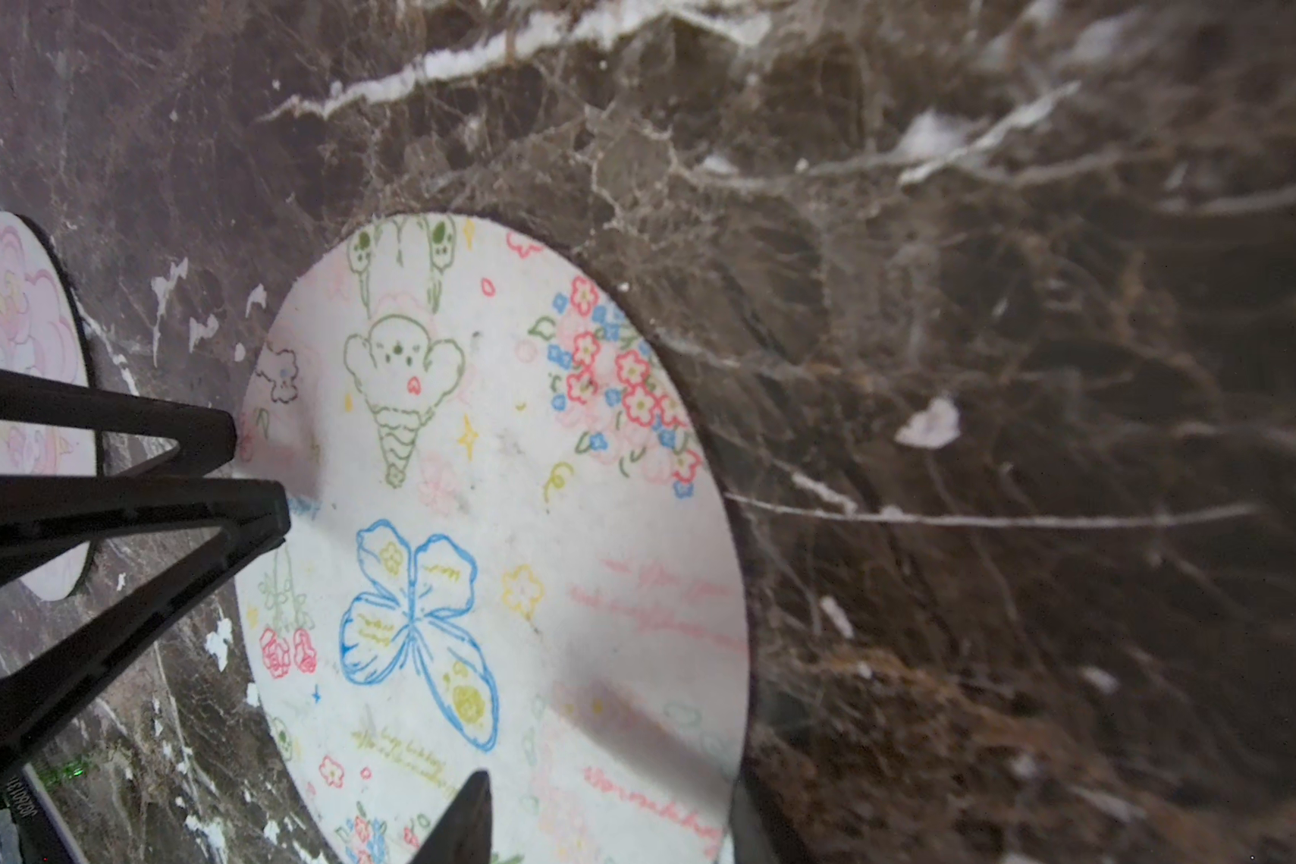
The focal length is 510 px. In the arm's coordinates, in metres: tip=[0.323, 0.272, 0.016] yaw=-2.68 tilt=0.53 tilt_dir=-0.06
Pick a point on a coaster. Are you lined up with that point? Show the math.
Coaster: pixel (494, 604)
Spot straight below the gripper: (655, 714)
Gap right in the picture ≈ -0.042 m
Gap up in the picture ≈ 0.012 m
Picture right, in the arm's axes = (cos(yaw), sin(yaw)) = (cos(-2.68), sin(-2.68)) = (-0.895, -0.445)
Picture up, in the arm's axes = (-sin(yaw), cos(yaw)) = (0.445, -0.895)
Move = gap right × picture right + gap up × picture up = -0.042 × (-0.895, -0.445) + 0.012 × (0.445, -0.895) = (0.043, 0.008) m
New position = tip + move = (0.323, 0.272) + (0.043, 0.008) = (0.366, 0.280) m
Length of the move = √(0.043² + 0.008²) = 0.044 m
Lined up (within 0.02 m)? 0.044 ≥ 0.02, so no
